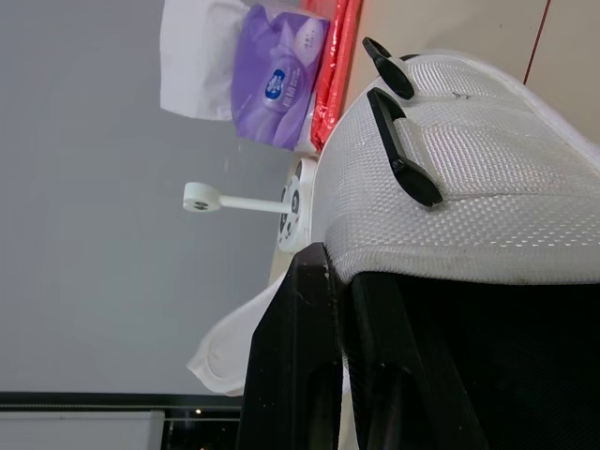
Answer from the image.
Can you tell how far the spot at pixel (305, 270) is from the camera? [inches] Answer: 2.9 inches.
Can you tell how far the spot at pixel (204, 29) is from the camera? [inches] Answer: 14.3 inches.
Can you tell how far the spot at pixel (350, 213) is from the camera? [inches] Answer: 3.3 inches.
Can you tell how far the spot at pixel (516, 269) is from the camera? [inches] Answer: 2.5 inches.
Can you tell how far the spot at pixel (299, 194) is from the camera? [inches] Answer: 15.7 inches.
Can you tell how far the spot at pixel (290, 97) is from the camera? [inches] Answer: 14.1 inches.
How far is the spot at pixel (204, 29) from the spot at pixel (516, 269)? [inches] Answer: 15.2 inches.
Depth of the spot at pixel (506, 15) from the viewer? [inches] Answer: 5.7 inches.
